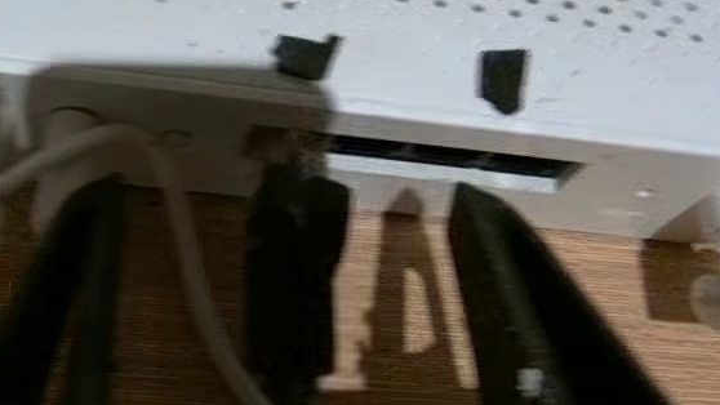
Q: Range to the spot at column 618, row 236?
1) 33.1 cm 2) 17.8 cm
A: 2) 17.8 cm
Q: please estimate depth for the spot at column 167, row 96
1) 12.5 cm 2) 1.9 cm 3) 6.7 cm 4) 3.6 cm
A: 1) 12.5 cm
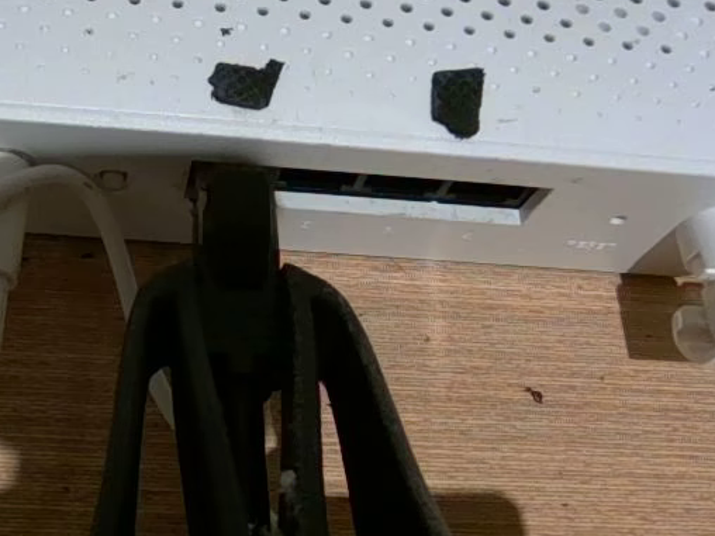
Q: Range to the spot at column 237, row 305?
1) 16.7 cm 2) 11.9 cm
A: 2) 11.9 cm
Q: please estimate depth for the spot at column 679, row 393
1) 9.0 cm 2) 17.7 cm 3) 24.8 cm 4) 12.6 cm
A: 2) 17.7 cm
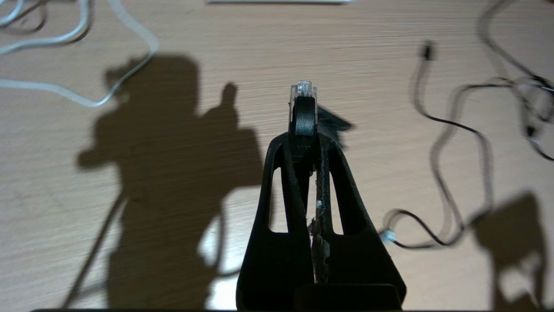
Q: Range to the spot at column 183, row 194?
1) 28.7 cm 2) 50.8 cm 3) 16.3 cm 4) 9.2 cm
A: 1) 28.7 cm
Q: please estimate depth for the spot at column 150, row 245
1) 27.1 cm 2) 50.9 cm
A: 1) 27.1 cm
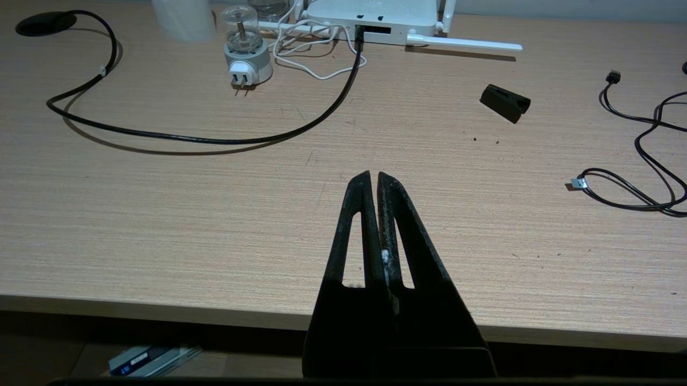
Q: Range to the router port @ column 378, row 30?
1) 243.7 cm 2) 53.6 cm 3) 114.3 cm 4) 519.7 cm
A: 2) 53.6 cm
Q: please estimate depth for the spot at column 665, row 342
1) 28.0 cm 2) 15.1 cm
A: 1) 28.0 cm
